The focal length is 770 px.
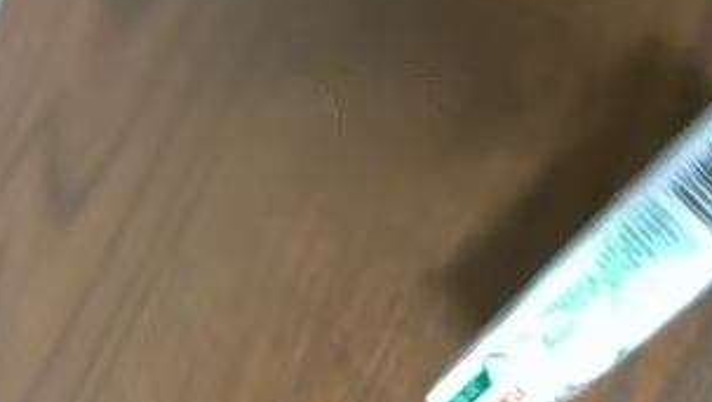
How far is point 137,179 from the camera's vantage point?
343 mm

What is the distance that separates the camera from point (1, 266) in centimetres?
38.7

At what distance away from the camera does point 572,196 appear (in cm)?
24.4

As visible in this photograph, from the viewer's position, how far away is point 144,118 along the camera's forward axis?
342 millimetres

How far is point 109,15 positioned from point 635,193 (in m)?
0.258

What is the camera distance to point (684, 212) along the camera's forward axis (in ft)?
0.584

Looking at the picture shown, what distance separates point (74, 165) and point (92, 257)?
0.142ft

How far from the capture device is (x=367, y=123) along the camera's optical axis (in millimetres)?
285

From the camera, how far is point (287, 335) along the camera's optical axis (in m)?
0.300

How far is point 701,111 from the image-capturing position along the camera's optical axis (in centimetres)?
22.4

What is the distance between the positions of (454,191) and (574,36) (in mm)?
66

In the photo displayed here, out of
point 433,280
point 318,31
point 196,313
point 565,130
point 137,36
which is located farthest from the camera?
point 137,36

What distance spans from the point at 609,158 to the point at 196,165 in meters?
0.171

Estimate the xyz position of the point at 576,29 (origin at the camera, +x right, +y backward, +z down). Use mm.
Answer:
(72, -245, -56)

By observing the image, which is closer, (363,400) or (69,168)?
(363,400)

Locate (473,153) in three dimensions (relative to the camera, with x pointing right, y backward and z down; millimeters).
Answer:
(41, -262, -16)

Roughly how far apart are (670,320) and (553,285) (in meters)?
0.057

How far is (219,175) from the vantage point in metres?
0.320

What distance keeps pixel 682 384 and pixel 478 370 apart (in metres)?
0.070

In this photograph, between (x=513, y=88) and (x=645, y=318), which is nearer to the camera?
(x=645, y=318)

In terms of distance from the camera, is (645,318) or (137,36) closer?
(645,318)

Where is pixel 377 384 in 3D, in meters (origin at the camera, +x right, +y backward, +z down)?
(0.008, -0.279, 0.068)

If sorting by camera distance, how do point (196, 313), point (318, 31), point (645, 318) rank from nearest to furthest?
point (645, 318) → point (318, 31) → point (196, 313)
